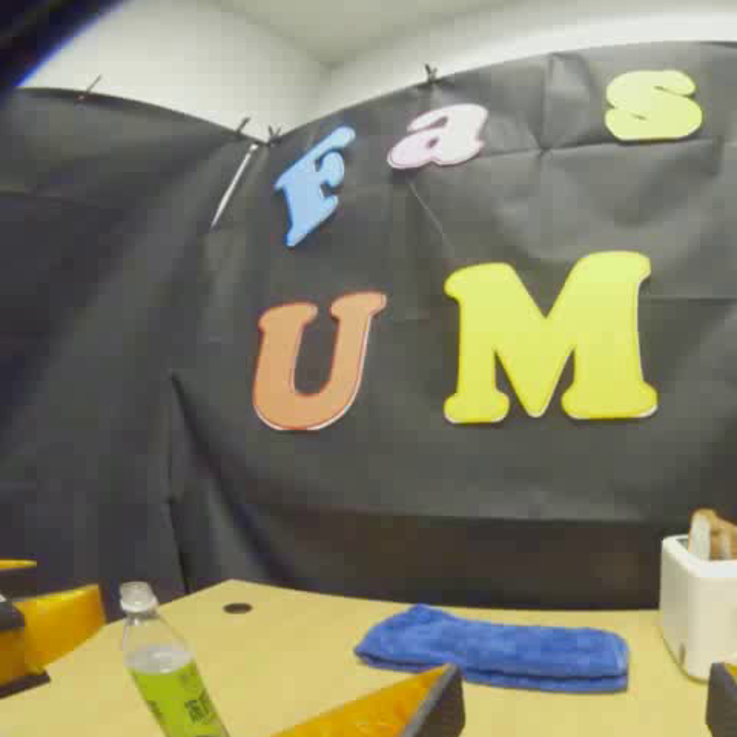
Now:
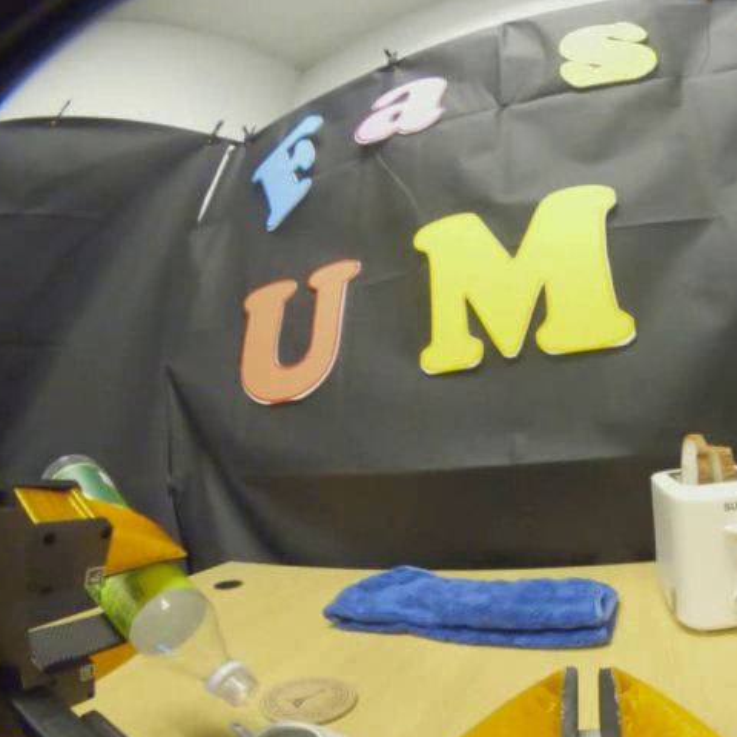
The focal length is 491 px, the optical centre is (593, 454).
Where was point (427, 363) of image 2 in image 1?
[451, 411]
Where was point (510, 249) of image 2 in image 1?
[543, 308]
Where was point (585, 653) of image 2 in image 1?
[607, 696]
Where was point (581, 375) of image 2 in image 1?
[601, 438]
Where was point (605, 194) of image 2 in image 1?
[640, 263]
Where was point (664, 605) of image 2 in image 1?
[669, 657]
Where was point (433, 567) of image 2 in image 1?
[445, 605]
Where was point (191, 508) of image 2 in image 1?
[188, 520]
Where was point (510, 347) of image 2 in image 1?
[535, 406]
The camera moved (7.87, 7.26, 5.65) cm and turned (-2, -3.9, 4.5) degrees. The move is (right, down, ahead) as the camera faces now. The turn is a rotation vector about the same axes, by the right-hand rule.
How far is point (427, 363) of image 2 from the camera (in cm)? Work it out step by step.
Match in image 1: (451, 411)
Lens distortion: too large to triangulate
Depth by eye ≈ 75.5 cm
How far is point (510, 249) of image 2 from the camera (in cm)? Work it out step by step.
Match in image 1: (543, 308)
Lens distortion: too large to triangulate
Depth by eye ≈ 72.9 cm
